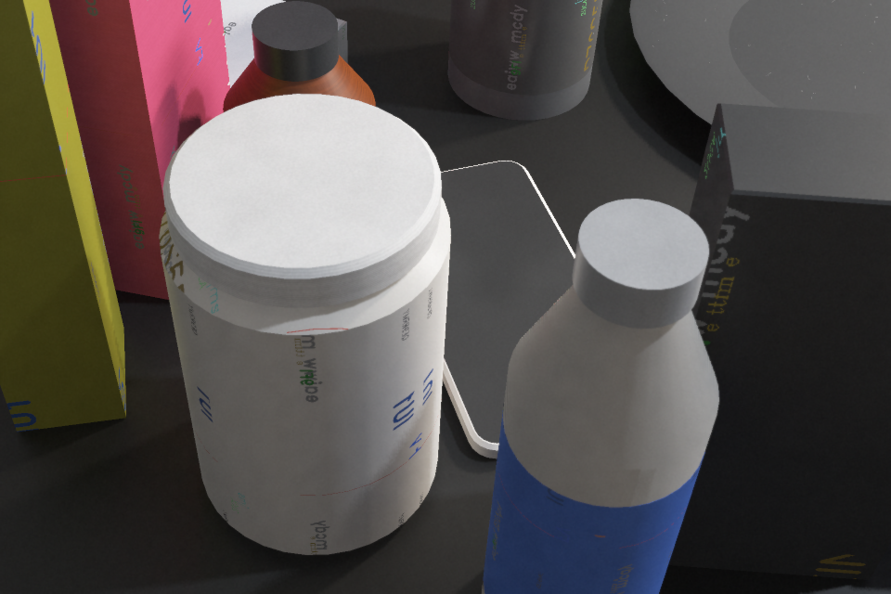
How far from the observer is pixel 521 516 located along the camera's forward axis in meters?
0.331

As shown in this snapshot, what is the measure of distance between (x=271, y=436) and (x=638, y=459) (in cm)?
11.5

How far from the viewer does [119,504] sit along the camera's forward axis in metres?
0.421

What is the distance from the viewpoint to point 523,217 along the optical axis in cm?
51.7

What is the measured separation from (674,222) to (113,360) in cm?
22.5

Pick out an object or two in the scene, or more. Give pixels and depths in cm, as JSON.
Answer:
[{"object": "bottle", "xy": [605, 414], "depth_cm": 29.2}, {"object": "box", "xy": [794, 343], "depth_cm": 32.8}]

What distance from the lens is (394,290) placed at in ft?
1.086

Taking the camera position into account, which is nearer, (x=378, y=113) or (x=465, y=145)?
(x=378, y=113)

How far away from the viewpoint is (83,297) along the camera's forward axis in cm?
39.8

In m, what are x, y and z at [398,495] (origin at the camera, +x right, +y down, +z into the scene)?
(-0.015, 0.065, 0.398)

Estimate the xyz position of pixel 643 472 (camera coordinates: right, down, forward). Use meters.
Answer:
(0.049, 0.043, 0.300)

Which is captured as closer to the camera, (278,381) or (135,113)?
(278,381)

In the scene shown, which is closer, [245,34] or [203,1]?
[203,1]

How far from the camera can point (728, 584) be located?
16.09 inches

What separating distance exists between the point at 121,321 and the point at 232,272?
0.168 metres

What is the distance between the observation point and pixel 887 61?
61.3cm

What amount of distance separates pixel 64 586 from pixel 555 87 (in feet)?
1.014

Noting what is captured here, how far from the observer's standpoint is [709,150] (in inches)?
12.61
